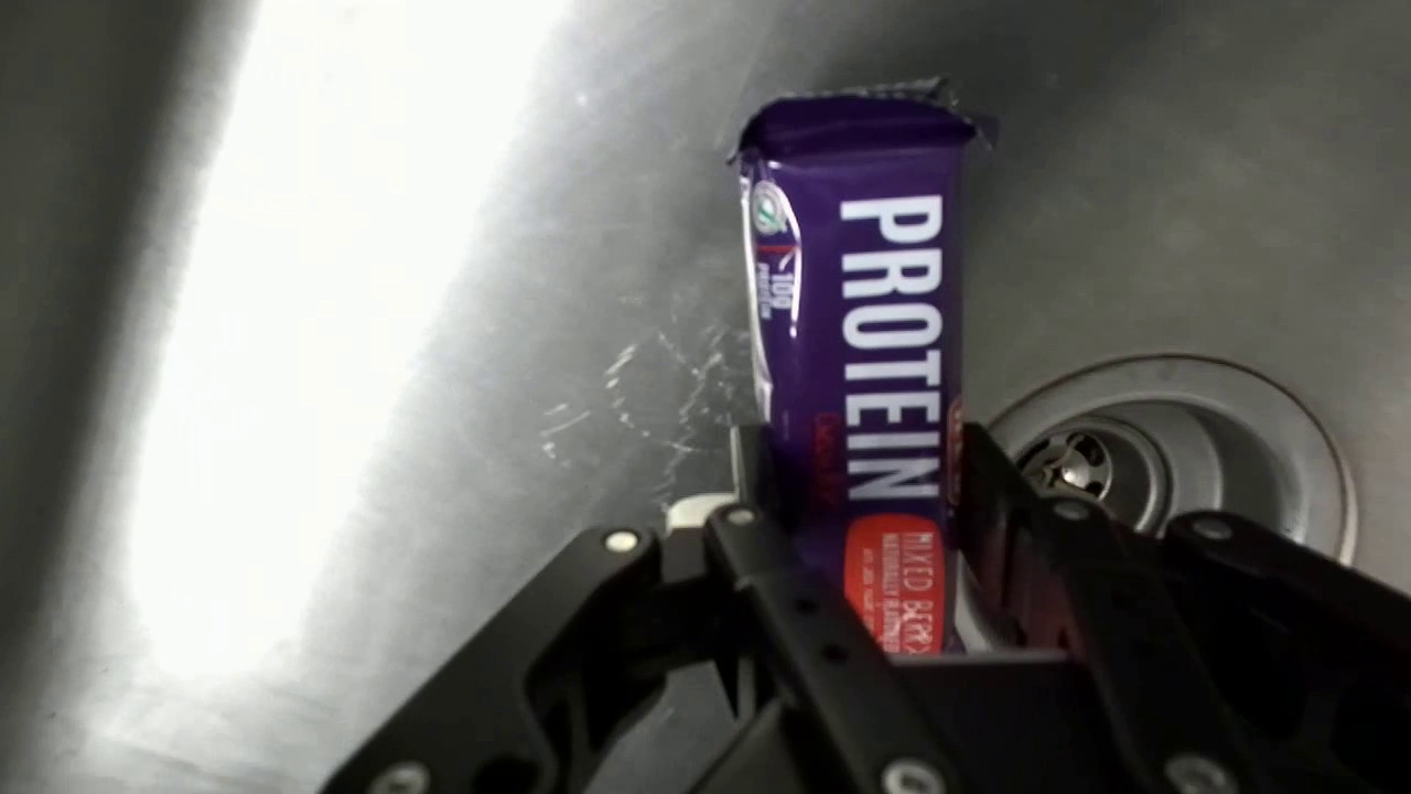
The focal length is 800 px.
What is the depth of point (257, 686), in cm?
21.6
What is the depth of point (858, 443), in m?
0.15
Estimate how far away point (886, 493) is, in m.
0.15
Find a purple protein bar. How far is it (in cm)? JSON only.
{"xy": [850, 156], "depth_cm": 13.0}
